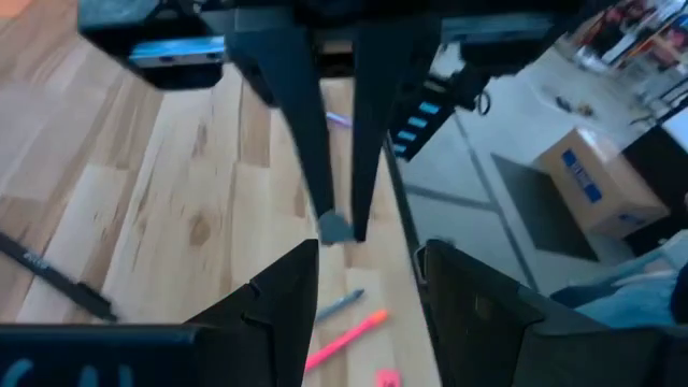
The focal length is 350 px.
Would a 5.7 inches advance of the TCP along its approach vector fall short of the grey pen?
Yep.
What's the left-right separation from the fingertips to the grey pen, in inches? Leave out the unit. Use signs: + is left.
1.1
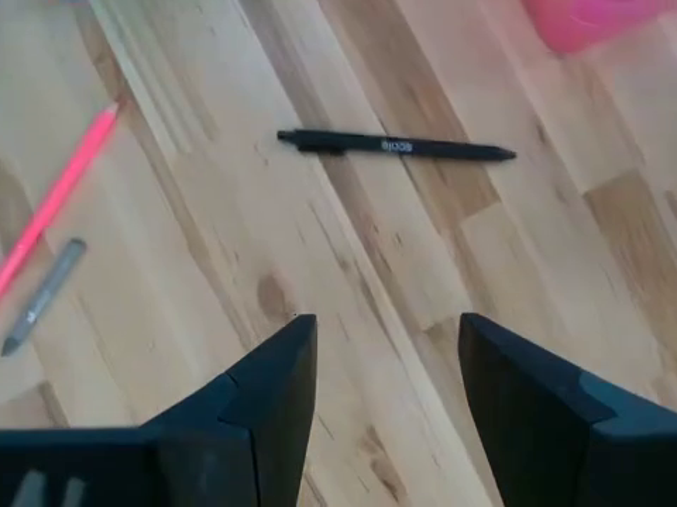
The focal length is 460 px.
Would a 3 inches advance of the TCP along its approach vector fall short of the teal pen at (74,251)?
Yep.
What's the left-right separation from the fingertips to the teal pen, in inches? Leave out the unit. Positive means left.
7.4
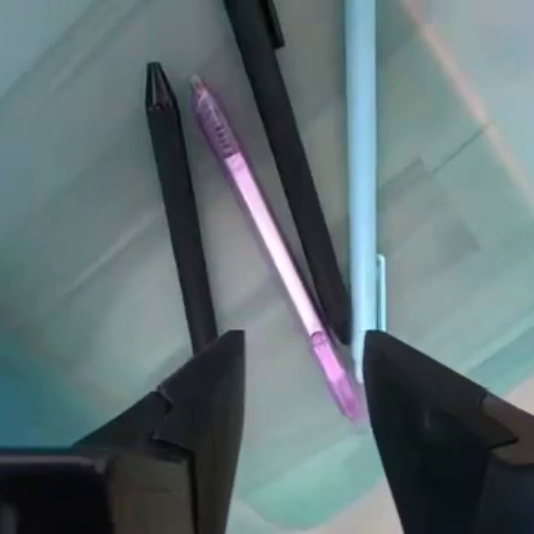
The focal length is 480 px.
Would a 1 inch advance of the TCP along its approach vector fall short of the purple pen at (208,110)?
Yep.
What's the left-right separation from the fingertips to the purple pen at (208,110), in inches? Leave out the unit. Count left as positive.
1.1
